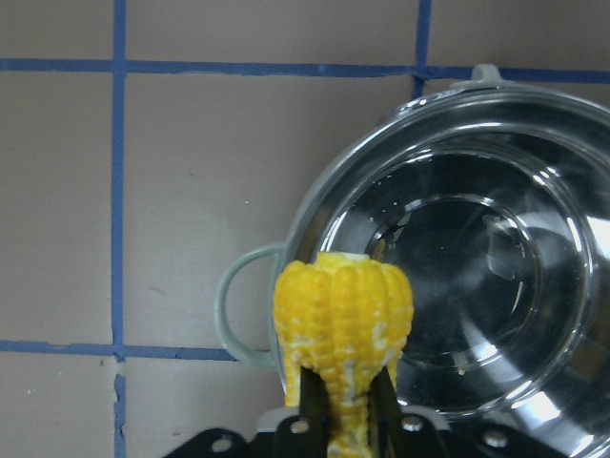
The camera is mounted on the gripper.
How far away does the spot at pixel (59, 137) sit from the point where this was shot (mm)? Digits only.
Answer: 367
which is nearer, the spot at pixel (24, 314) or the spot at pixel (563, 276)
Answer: spot at pixel (563, 276)
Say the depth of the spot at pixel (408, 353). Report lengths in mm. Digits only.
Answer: 349
